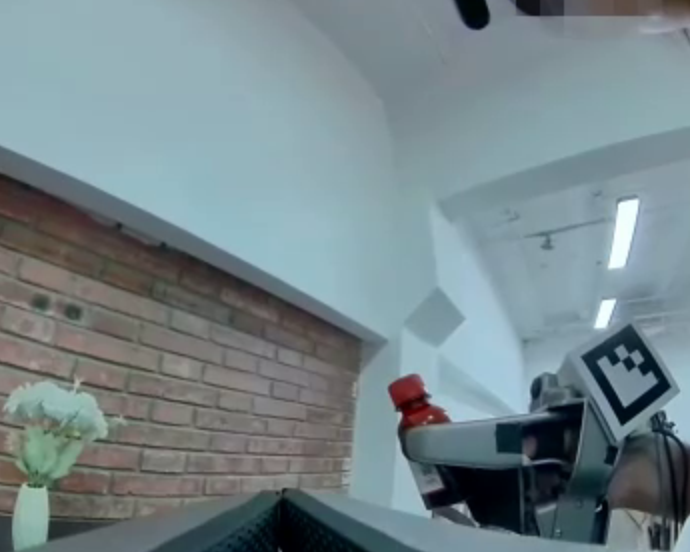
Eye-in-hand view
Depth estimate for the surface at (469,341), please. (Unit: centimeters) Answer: 219.3 centimeters
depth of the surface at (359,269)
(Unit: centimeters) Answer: 119.5 centimeters
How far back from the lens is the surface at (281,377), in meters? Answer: 0.911 meters
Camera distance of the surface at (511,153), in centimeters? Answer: 142.3 centimeters
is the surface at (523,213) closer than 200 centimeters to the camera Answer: Nope
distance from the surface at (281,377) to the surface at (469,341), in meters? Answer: 1.711 meters
